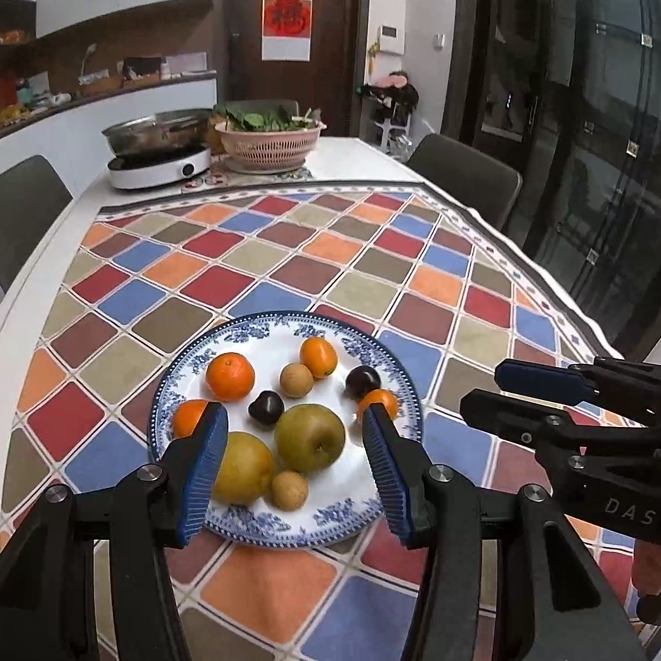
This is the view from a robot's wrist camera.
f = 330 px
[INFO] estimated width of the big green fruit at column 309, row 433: 1.8 in
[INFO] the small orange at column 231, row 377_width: 1.5 in
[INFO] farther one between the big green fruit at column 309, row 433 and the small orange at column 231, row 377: The small orange
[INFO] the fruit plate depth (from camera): 8.0 in
